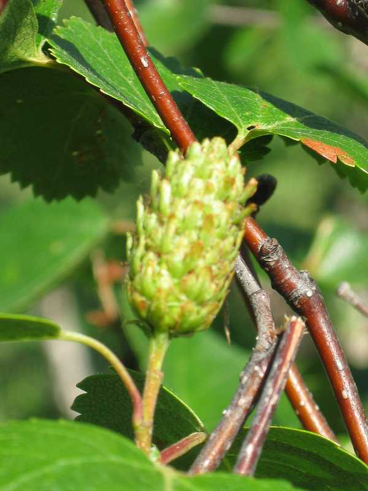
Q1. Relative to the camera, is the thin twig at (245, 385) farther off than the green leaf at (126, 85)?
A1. No

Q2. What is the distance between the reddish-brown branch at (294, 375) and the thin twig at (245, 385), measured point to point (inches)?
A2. Straight line: 1.1 inches.

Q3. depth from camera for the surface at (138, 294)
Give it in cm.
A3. 11.1 centimeters.

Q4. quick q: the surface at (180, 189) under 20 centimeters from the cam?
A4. Yes

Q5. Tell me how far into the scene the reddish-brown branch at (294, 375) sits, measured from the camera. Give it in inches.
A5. The reddish-brown branch at (294, 375) sits about 5.6 inches away.

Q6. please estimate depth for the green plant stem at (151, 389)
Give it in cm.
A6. 11.0 centimeters.

